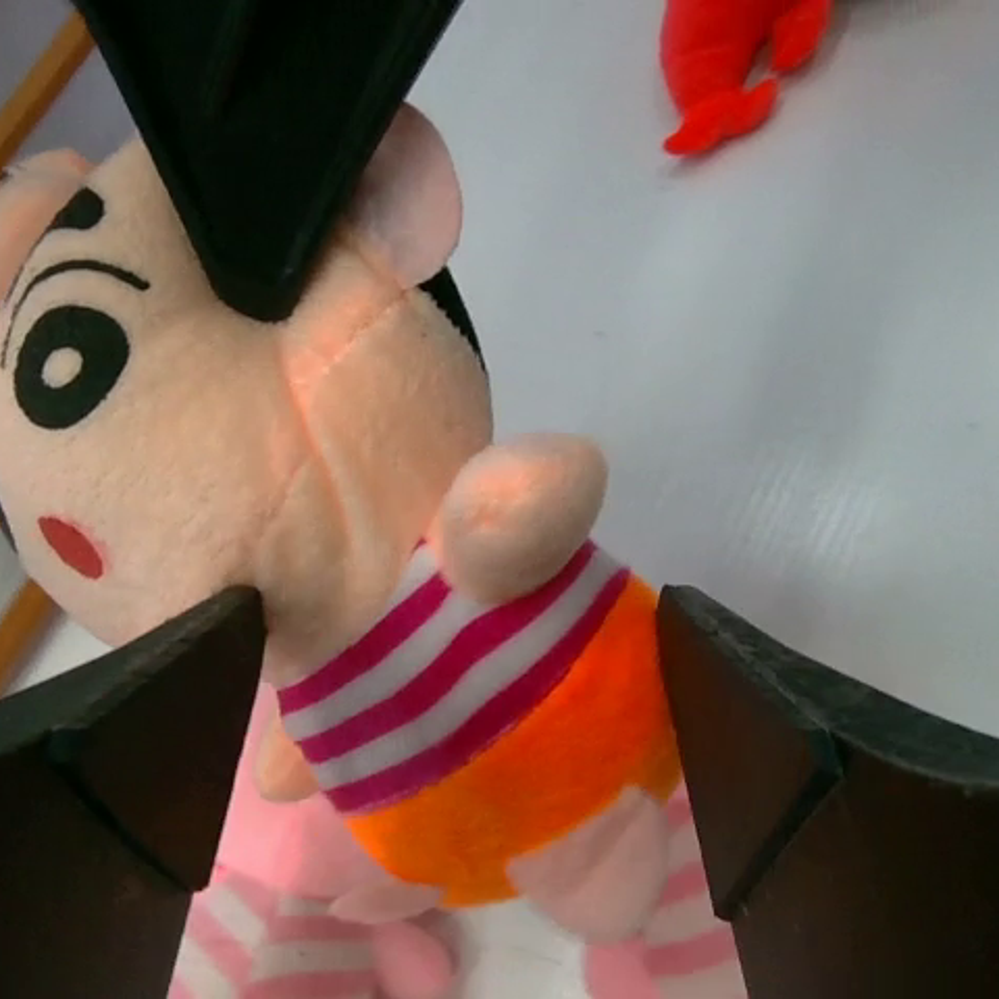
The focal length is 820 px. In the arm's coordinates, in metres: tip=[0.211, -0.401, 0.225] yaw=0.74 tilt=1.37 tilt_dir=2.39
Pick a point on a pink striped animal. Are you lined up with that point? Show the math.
Pink striped animal: at (681, 956)
Spot straight below the gripper: (458, 599)
Gap right in the picture ≈ 0.006 m
Gap up in the picture ≈ -0.064 m
Picture right, in the arm's axes = (cos(yaw), sin(yaw)) = (cos(0.74), sin(0.74)) = (0.738, 0.674)
Picture up, in the arm's axes = (-sin(yaw), cos(yaw)) = (-0.674, 0.738)
Move = gap right × picture right + gap up × picture up = 0.006 × (0.738, 0.674) + (-0.064) × (-0.674, 0.738) = (0.048, -0.043) m
Target = tip + move = (0.211, -0.401) + (0.048, -0.043) = (0.259, -0.444) m
Distance to move = √(0.048² + (-0.043)²) = 0.064 m
Lined up (within 0.02 m)? 0.064 ≥ 0.02, so no
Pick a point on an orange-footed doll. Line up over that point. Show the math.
Orange-footed doll: at (714, 40)
Spot straight below the gripper: (458, 599)
Gap right in the picture ≈ 0.068 m
Gap up in the picture ≈ 0.337 m
Picture right, in the arm's axes = (cos(yaw), sin(yaw)) = (cos(0.74), sin(0.74)) = (0.738, 0.674)
Picture up, in the arm's axes = (-sin(yaw), cos(yaw)) = (-0.674, 0.738)
Move = gap right × picture right + gap up × picture up = 0.068 × (0.738, 0.674) + 0.337 × (-0.674, 0.738) = (-0.177, 0.295) m
Target = tip + move = (0.211, -0.401) + (-0.177, 0.295) = (0.034, -0.106) m
Distance to move = √((-0.177)² + 0.295²) = 0.344 m
Lined up before the move (within 0.02 m)? 0.344 ≥ 0.02, so no
